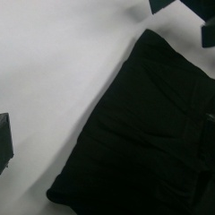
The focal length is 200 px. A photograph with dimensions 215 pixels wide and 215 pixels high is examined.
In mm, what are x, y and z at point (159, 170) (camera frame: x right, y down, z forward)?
(35, 44, 140)

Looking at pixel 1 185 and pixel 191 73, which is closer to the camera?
pixel 1 185

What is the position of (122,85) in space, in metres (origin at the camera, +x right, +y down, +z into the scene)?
(0.012, -0.019, 0.169)

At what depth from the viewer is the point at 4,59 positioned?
0.429ft

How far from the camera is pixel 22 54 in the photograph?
14.1 cm

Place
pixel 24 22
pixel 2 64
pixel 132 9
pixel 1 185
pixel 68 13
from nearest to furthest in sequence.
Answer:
1. pixel 1 185
2. pixel 2 64
3. pixel 24 22
4. pixel 68 13
5. pixel 132 9

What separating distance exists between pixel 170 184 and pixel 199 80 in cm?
12.8

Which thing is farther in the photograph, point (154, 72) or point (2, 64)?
point (154, 72)

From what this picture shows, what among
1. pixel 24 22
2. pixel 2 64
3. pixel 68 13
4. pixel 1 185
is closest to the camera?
pixel 1 185

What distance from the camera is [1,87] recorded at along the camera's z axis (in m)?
0.120

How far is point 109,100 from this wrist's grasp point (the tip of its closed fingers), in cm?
4.1

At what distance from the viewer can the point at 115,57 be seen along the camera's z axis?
19.2 cm

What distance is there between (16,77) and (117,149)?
0.279 feet

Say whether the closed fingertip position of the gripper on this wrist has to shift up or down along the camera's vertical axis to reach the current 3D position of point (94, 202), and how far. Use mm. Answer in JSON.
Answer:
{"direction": "down", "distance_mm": 44}

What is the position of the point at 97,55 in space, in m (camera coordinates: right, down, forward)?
(-0.009, -0.048, 0.181)

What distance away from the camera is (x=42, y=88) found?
0.135m

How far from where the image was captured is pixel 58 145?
119 millimetres

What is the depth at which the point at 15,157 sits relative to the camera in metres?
0.103

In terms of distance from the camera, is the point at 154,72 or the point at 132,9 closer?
the point at 154,72

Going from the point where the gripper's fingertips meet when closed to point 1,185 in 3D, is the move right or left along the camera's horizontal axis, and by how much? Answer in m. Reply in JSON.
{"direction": "left", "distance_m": 0.051}

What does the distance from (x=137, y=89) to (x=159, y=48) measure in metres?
0.074

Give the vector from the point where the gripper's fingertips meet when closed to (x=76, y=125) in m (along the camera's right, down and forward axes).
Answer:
(-0.019, 0.005, 0.019)

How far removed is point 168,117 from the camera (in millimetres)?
176

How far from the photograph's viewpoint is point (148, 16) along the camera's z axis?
0.277 m

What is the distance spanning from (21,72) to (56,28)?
0.065 m

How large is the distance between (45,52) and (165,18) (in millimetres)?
220
